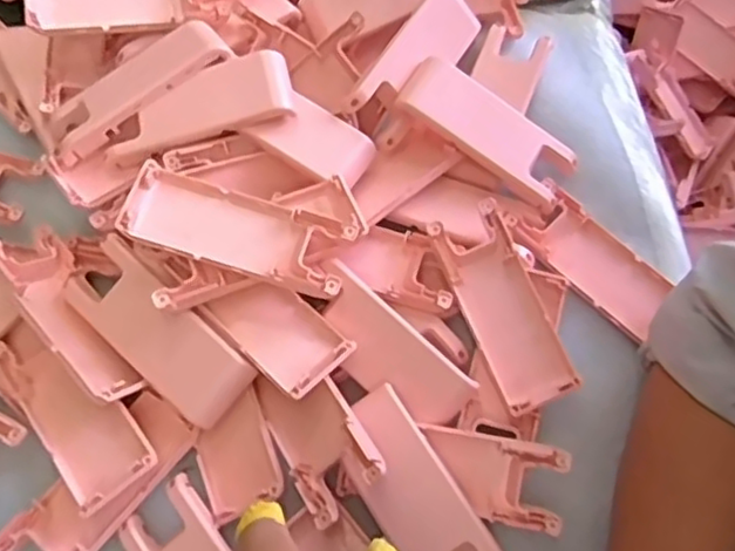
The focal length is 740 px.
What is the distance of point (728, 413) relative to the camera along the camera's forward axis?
29.6 cm

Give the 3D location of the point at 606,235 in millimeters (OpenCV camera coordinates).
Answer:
(130, -22, 396)

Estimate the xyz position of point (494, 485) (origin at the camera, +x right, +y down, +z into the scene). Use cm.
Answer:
(6.0, 10.0, 34.7)

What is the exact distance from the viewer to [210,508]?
34.3 centimetres

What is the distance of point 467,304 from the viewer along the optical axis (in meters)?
0.37

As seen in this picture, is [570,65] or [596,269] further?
[570,65]

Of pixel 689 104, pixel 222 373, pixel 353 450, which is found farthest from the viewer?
pixel 689 104

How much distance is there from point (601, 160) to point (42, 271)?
0.30 meters

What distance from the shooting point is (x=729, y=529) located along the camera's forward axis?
0.28m

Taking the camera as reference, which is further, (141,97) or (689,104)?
(689,104)

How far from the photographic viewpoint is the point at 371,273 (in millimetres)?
386

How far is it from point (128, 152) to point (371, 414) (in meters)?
0.18

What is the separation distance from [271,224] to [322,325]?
0.05 meters

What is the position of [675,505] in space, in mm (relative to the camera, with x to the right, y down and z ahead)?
(122, 91, 287)

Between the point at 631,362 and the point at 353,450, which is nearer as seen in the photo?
the point at 353,450

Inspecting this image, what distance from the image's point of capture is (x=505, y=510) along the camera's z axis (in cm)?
34.0

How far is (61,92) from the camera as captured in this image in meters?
0.42

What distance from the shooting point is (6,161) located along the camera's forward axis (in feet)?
1.37

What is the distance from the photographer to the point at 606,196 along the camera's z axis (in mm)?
407

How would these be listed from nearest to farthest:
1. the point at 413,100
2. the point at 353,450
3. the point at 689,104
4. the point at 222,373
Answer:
1. the point at 353,450
2. the point at 222,373
3. the point at 413,100
4. the point at 689,104

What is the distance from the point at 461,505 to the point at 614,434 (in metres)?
0.09

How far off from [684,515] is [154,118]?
30.9 cm

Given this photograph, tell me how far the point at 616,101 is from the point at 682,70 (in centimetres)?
24.5
